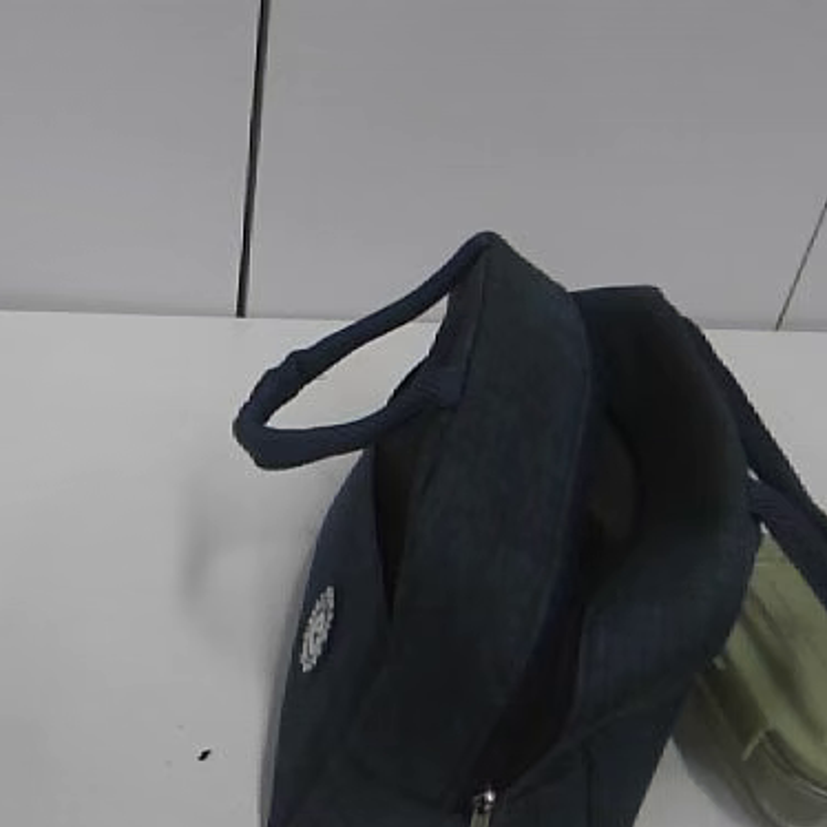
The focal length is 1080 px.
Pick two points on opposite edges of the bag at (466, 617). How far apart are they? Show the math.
Real size ≈ 22.8 cm
Edges: (269, 822), (716, 359)
Apparent size = √((716 - 269)² + (822 - 359)²) = 644 px
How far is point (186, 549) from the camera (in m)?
0.56
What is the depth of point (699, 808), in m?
0.47
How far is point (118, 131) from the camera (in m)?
0.67
